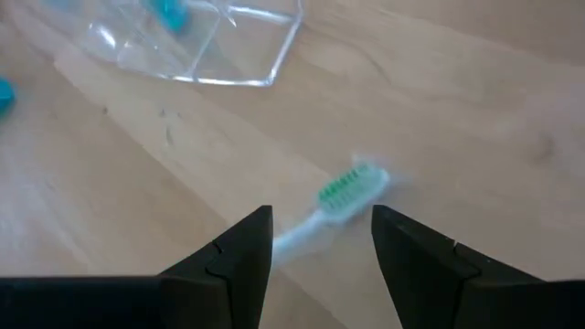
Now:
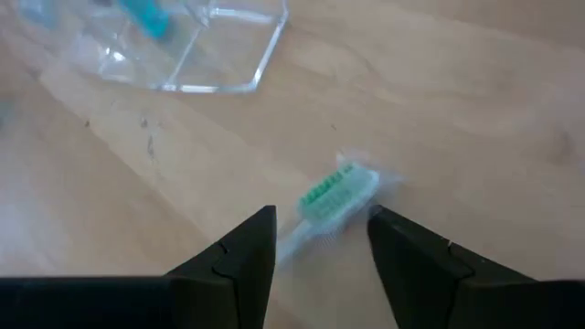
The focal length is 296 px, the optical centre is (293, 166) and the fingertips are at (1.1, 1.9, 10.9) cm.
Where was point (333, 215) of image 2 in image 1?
[348, 205]
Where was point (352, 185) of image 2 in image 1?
[366, 182]
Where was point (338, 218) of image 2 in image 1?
[352, 209]
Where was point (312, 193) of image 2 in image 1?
[328, 188]
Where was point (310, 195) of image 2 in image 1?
[326, 189]
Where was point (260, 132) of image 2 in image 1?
[277, 125]
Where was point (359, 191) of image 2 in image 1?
[372, 188]
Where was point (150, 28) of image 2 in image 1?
[167, 20]
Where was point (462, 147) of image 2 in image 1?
[462, 148]
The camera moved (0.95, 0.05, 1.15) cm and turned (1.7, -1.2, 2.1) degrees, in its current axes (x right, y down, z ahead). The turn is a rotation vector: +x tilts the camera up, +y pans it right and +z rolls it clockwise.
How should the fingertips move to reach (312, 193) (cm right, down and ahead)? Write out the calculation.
Match in image 1: (328, 188)
Lens distortion: small
Corrected for the turn = (328, 188) rotated by (-1.7, 1.2, -2.1) degrees = (335, 196)
Disparity in x = 335 - 312 = 23 px
Pixels from centre = 335 - 293 = 42 px
Depth = (focal length * move right - pixels from centre * move ahead) / disparity = (296 * 0.95 - 42 * 1.15) / 23 = (281.2 - 48.3) / 23 = 232.9 / 23 = 10.1 cm
Right of the camera = (x - centre x) * depth / focal length = (312 - 293) * 10.1 / 296 = 0.6 cm
Down from the camera = (y - centre y) * depth / focal length = (193 - 166) * 10.1 / 296 = 0.9 cm
From the fingertips = (right, down, depth) - fingertips = (0.6, 0.9, 10.1) - (1.1, 1.9, 10.9) = (-0.5, -1.0, -0.8) cm
Between the fingers? maybe
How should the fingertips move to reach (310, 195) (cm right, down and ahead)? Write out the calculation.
Match in image 1: (326, 189)
Lens distortion: small
Corrected for the turn = (326, 189) rotated by (-1.7, 1.2, -2.1) degrees = (333, 197)
Disparity in x = 333 - 310 = 23 px
Pixels from centre = 333 - 293 = 40 px
Depth = (focal length * move right - pixels from centre * move ahead) / disparity = (296 * 0.95 - 40 * 1.15) / 23 = (281.2 - 46) / 23 = 235.2 / 23 = 10.2 cm
Right of the camera = (x - centre x) * depth / focal length = (310 - 293) * 10.2 / 296 = 0.6 cm
Down from the camera = (y - centre y) * depth / focal length = (195 - 166) * 10.2 / 296 = 1.0 cm
From the fingertips = (right, down, depth) - fingertips = (0.6, 1.0, 10.2) - (1.1, 1.9, 10.9) = (-0.5, -0.9, -0.7) cm
Between the fingers? maybe
